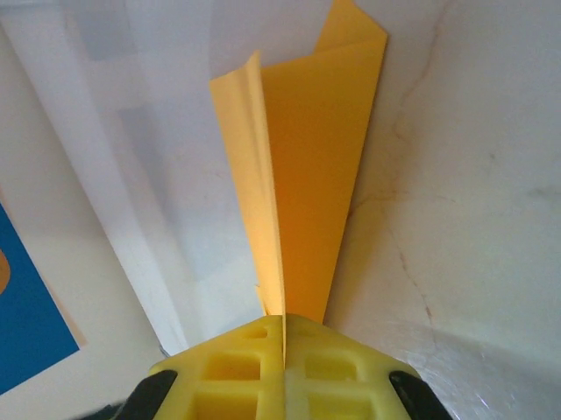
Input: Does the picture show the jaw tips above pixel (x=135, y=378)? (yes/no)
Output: Yes
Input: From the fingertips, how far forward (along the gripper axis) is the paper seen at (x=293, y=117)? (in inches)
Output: 1.0
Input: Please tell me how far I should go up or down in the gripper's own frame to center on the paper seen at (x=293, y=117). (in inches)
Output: up by 2.1
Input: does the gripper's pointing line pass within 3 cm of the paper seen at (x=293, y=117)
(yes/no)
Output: No
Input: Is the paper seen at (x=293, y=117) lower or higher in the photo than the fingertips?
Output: Higher
